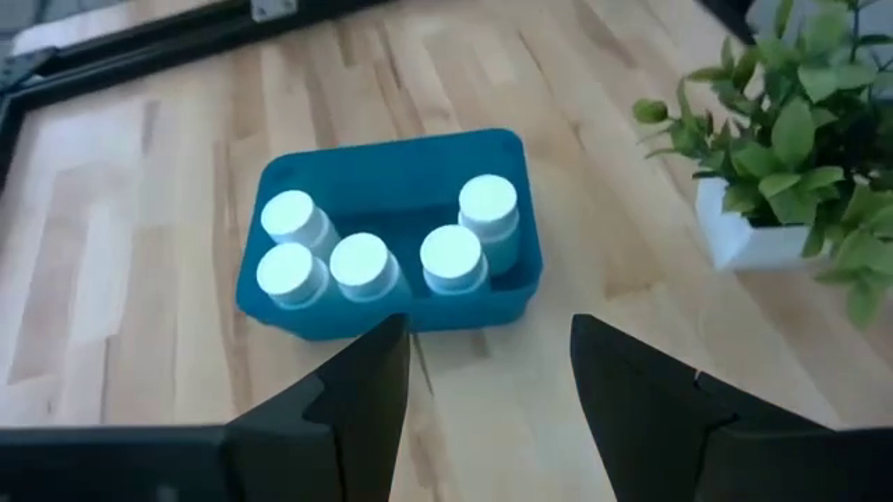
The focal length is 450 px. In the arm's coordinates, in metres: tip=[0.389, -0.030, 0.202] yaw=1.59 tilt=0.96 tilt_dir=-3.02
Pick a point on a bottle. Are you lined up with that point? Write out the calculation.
Bottle: at (489, 195)
Spot straight below the gripper: (515, 472)
Offset right in the image ~ -0.002 m
Offset up in the image ~ 0.141 m
Image right, in the arm's axes = (cos(yaw), sin(yaw)) = (cos(1.59), sin(1.59)) = (-0.019, 1.000)
Image up, in the arm's axes = (-sin(yaw), cos(yaw)) = (-1.000, -0.019)
Move = offset right * image right + offset up * image up = -0.002 * (-0.019, 1.000) + 0.141 * (-1.000, -0.019) = (-0.141, -0.005) m
Goal = tip + move = (0.389, -0.030) + (-0.141, -0.005) = (0.248, -0.035) m
Distance to move = sqrt((-0.141)**2 + (-0.005)**2) = 0.141 m
Lined up (within 0.02 m)? 0.141 >= 0.02, so no
